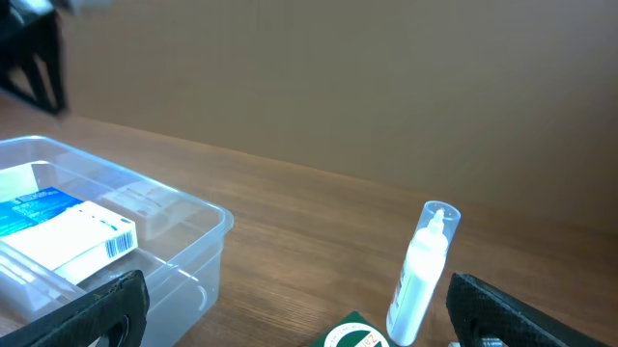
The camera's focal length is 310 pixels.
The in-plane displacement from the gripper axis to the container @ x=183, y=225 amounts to 0.138 m left and 0.127 m down.
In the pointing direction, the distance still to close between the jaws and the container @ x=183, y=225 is 0.220 m.
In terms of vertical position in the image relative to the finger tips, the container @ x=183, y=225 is further up.
